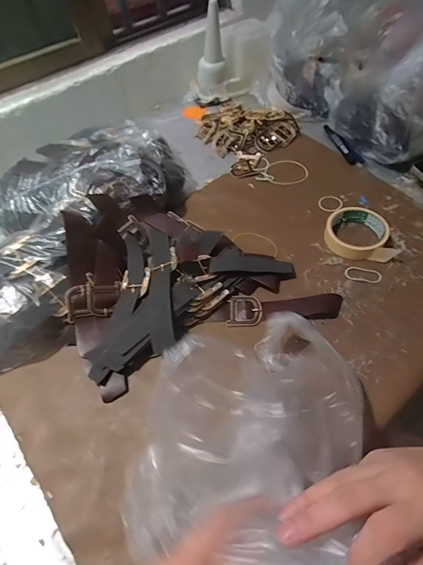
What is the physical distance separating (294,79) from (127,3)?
0.45m

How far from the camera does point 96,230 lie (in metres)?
0.50

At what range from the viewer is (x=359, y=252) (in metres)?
0.52

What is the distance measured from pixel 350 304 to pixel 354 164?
1.086 feet

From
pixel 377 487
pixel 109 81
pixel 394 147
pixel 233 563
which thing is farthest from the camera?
pixel 109 81

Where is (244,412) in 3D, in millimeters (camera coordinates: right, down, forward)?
(25, 101, 267)

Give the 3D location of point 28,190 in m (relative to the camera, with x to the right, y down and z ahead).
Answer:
(-0.286, -0.144, 0.537)

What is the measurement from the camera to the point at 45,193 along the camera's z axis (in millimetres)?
529

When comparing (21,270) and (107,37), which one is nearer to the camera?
(21,270)

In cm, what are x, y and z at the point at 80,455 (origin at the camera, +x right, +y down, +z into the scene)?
(-15.1, 19.9, 39.5)

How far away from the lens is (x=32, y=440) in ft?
1.35

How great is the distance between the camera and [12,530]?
0.36 meters

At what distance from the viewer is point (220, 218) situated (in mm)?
597

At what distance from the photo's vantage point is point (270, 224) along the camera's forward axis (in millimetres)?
578

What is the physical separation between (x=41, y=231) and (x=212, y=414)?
376 mm

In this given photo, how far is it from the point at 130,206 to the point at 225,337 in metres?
0.26

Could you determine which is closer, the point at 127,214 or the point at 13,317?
the point at 13,317

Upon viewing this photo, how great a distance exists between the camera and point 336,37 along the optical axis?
771 millimetres

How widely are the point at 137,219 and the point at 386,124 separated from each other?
18.32 inches

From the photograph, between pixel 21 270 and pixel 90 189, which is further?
pixel 90 189

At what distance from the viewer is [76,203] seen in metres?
0.52

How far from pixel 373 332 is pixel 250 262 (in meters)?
0.19

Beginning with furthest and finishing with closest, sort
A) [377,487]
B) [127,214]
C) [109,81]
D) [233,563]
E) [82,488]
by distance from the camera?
[109,81] > [127,214] > [82,488] > [377,487] > [233,563]
